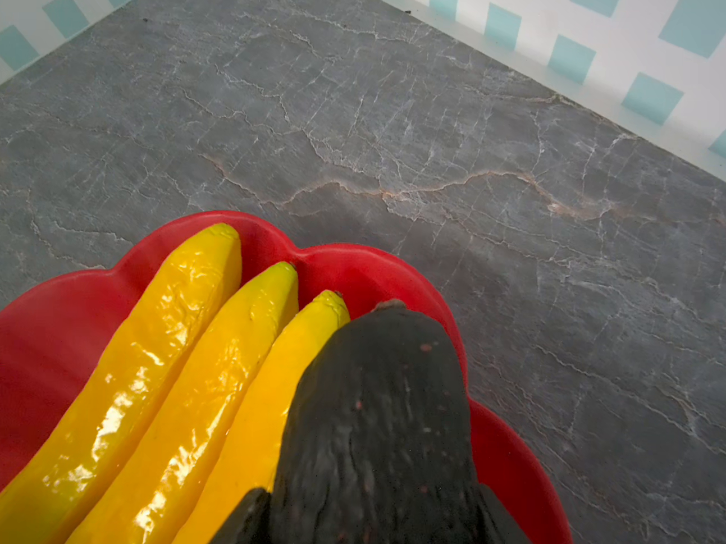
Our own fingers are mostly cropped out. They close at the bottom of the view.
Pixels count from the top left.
The red scalloped fruit bowl located at column 27, row 363 lies roughly 17.3 cm from the fingertips.
